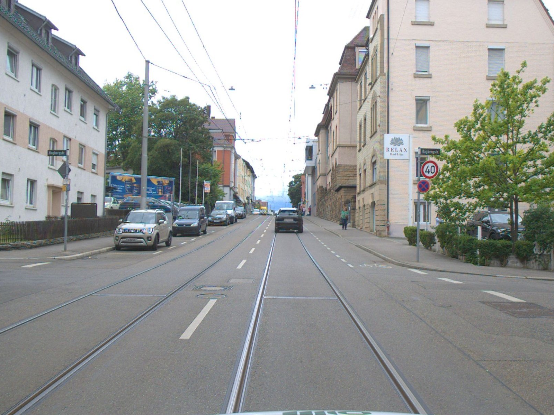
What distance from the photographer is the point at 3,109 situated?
85.5ft

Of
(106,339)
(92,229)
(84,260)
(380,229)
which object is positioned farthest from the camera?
(380,229)

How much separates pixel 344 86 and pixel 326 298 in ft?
175

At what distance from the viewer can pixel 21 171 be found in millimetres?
27886

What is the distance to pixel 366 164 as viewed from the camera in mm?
41010

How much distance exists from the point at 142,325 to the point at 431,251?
16769 mm

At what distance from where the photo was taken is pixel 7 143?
2642 cm

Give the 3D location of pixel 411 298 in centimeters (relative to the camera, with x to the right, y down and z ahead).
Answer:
(241, 156, 997)

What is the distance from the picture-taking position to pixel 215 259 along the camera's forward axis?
18.1 metres

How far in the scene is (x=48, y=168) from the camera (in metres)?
31.2

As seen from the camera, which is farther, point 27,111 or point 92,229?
point 27,111

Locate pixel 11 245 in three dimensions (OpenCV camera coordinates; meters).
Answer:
(-8.92, 1.22, 19.17)

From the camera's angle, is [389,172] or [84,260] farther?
[389,172]

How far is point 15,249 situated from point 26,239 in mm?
639

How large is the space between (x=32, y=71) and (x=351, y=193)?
3320cm

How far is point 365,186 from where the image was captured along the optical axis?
41.8m

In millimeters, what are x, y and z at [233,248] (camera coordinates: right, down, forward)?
(-1808, 1642, 23543)

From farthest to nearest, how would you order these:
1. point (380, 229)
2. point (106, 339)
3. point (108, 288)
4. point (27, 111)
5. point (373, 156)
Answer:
point (373, 156) → point (380, 229) → point (27, 111) → point (108, 288) → point (106, 339)

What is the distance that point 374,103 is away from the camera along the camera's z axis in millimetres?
37457

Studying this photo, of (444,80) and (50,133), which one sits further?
(444,80)

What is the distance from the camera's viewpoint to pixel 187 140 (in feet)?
238

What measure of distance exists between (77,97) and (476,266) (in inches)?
1071

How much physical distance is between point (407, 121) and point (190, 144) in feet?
133
